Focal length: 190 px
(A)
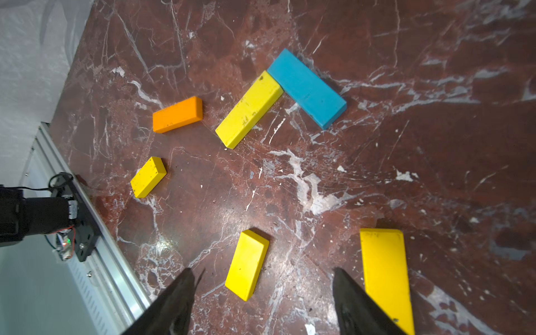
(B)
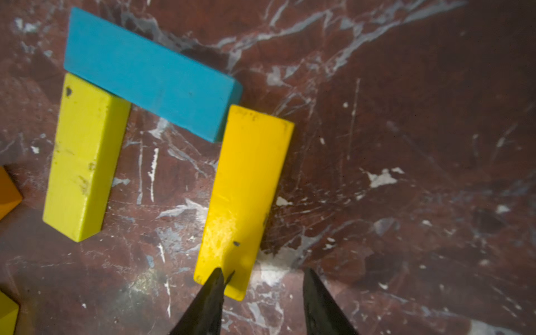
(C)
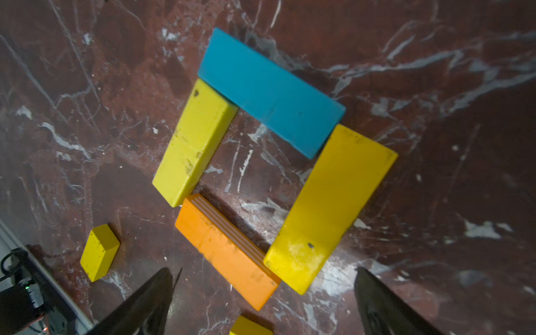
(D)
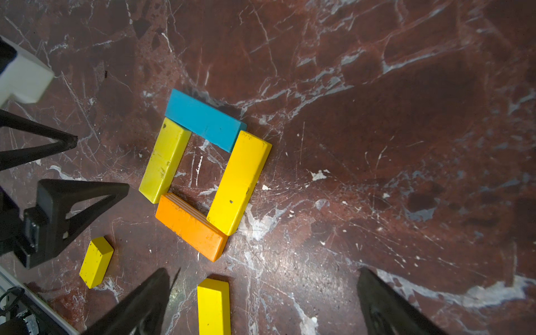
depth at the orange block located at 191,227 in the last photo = 19.7cm.
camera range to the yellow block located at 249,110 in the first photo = 21.6cm.
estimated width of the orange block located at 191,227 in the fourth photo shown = 3.2cm.
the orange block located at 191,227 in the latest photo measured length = 9.0cm.
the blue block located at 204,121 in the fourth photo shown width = 2.9cm.
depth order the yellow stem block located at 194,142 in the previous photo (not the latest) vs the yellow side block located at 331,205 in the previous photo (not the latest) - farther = The yellow stem block.
